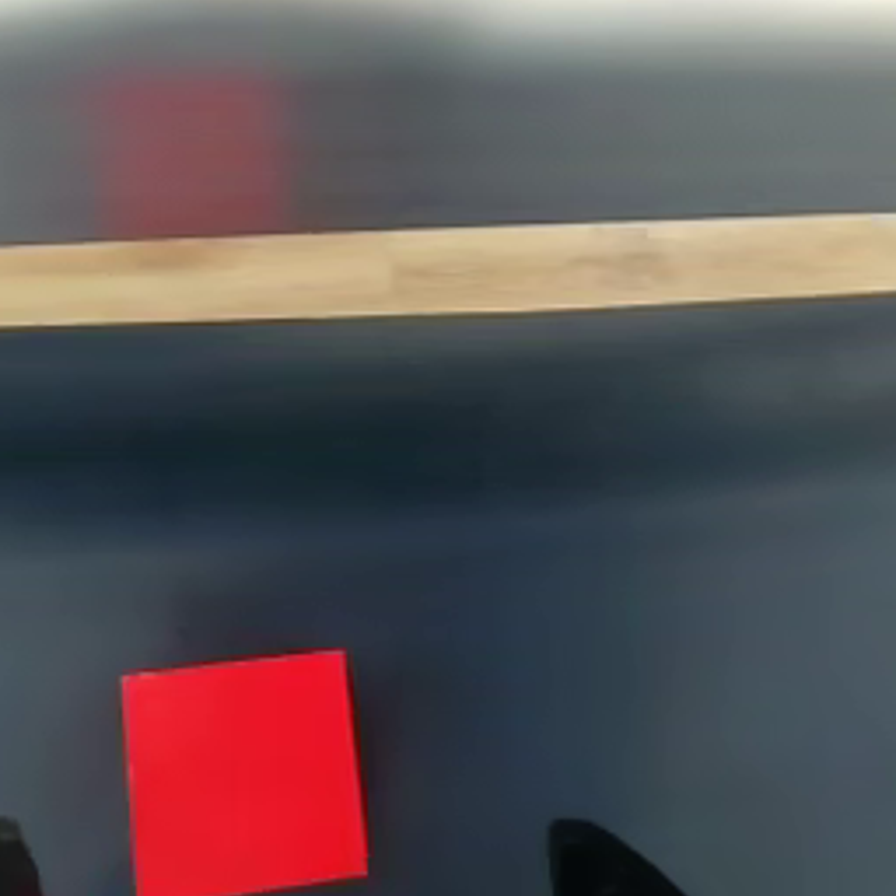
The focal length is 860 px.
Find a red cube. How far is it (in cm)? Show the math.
Position in the image: (243, 775)
Opposite edges: (226, 661), (256, 894)
Apparent size = sqrt((256 - 226)^2 + (894 - 661)^2) = 235 px
Actual size ≈ 3.0 cm
Distance = focal length * actual size / apparent size = 860 * 3.0 / 235 = 11.0 cm
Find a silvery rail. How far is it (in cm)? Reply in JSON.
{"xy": [425, 22], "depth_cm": 7.4}
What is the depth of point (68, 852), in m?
0.136
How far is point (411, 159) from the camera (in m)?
0.086
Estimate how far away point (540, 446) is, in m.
0.162
